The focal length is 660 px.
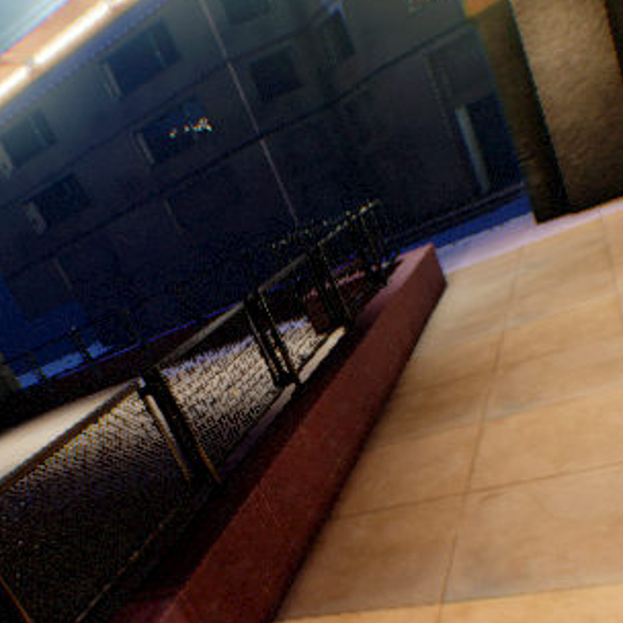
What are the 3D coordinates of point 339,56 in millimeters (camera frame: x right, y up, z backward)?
(1030, 10048, -29693)

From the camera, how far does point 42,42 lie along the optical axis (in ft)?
46.1

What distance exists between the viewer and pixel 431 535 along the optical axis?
17.8ft

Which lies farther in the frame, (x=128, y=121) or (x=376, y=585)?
(x=128, y=121)

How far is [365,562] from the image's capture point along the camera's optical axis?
542 cm

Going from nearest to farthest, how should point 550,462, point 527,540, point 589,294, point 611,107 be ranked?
point 527,540 < point 550,462 < point 589,294 < point 611,107

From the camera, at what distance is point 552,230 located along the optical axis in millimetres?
15078

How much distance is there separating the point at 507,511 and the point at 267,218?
2554cm

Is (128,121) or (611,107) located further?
(128,121)

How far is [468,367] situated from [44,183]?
29.2m

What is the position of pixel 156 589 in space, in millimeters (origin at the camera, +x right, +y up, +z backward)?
(-1126, -2016, -4425)

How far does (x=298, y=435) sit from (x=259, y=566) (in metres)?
1.63

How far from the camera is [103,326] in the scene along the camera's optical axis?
40.2 meters

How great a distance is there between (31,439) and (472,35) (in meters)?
20.7

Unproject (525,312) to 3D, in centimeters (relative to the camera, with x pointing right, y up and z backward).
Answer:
(322, -10, -1033)

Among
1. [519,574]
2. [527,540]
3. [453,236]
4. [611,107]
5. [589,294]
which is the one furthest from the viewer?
[453,236]

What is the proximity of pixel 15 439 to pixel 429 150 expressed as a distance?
18.5 meters

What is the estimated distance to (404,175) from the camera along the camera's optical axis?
28.0m

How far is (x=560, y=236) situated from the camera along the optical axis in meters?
14.2

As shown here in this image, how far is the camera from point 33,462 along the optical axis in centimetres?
433

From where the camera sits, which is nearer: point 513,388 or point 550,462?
point 550,462

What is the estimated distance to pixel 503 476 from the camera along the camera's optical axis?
5909 millimetres

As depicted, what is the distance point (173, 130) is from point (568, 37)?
1999cm
